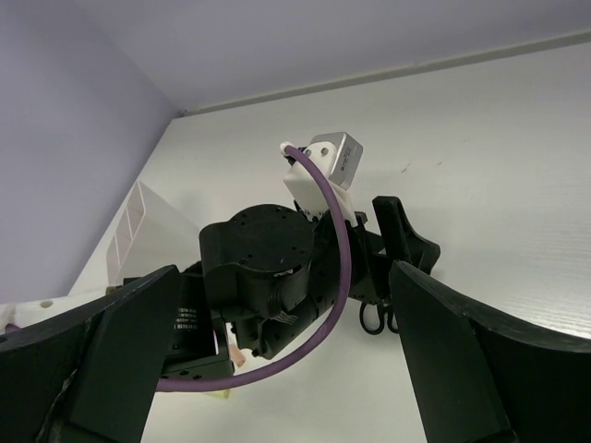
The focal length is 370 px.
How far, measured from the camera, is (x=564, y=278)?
13.05 inches

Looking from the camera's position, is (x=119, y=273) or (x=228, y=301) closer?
(x=228, y=301)

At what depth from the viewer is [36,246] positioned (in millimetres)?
719

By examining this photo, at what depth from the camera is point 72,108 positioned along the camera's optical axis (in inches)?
29.83

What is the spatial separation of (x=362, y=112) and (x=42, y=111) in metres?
0.624

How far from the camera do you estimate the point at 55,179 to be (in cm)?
74.0

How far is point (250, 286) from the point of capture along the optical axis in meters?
0.211

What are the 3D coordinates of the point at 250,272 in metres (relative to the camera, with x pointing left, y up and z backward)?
(0.026, -0.027, -0.203)

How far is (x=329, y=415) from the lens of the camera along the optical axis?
371 mm

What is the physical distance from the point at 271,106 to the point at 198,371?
0.604 m

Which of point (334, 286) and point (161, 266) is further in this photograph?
point (161, 266)

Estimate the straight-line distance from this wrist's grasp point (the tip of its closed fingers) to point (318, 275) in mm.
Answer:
132

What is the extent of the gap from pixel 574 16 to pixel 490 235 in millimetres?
338

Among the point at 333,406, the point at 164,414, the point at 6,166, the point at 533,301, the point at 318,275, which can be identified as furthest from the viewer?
the point at 6,166

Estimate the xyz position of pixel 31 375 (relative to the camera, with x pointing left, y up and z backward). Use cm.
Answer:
(4.9, -2.8, -6.6)

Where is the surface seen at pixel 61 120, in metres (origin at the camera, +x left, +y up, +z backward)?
(0.484, 0.213, -0.741)

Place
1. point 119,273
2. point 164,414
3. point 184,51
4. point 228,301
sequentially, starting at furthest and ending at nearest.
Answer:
point 184,51
point 119,273
point 164,414
point 228,301

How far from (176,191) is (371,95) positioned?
420 millimetres

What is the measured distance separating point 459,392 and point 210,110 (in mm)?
910

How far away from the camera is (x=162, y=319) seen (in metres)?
0.129

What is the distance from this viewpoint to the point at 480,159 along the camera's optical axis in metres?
0.439

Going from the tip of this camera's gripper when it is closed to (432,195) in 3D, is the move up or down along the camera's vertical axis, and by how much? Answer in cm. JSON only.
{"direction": "up", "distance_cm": 5.5}

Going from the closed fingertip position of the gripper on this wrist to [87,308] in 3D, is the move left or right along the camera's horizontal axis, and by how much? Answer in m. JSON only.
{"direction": "left", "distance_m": 0.052}

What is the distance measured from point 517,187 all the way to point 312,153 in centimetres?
25.7

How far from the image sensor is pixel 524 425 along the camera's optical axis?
0.065 meters

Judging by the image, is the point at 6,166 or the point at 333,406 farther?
the point at 6,166

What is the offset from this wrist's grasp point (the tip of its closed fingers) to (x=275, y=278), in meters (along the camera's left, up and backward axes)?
(0.007, -0.011, -0.055)
